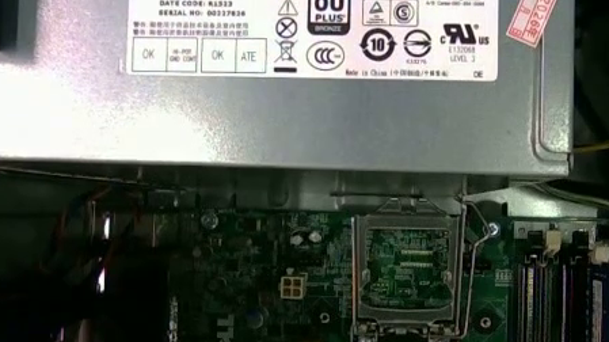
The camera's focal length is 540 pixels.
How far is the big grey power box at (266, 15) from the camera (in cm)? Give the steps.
Physical span ≈ 11.7 cm
Opposite edges: (19, 11), (572, 22)
Apparent span = sqrt((572 - 19)^2 + (22 - 11)^2) = 553 px
Depth = focal length * physical span / apparent span = 540 * 11.7 / 553 = 11.4 cm
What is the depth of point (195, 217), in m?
0.25
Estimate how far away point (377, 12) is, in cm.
11.2
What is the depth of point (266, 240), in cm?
25.3
